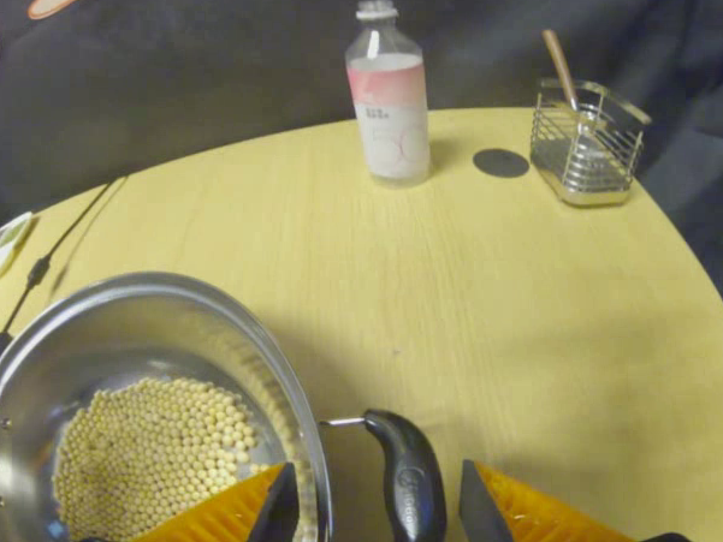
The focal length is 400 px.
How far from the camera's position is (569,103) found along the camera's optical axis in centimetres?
27.9

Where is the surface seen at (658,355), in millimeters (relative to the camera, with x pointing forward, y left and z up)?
(197, -199, -57)

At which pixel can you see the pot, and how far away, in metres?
(137, 333), 0.221 metres

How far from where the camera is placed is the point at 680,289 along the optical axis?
0.746 ft

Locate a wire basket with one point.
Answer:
[588,148]

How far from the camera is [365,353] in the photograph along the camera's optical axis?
0.778ft

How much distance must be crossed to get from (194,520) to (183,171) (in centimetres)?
47.4

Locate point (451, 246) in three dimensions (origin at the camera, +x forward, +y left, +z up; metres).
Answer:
(0.290, -0.069, 0.022)

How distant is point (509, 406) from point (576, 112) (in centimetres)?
25.6

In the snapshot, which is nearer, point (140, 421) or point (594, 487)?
point (594, 487)

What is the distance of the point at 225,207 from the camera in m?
0.38

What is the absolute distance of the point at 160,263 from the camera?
0.33m

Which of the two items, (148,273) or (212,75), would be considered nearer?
(148,273)

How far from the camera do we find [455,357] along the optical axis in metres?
0.23

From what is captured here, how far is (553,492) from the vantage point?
0.507 ft

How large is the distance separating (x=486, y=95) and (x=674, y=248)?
31.5cm

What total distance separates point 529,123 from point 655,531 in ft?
1.59

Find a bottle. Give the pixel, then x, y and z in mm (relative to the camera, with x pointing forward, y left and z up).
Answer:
(391, 93), at (272, -21, 159)

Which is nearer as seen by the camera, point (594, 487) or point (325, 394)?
point (594, 487)

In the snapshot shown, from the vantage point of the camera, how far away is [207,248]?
0.33 metres
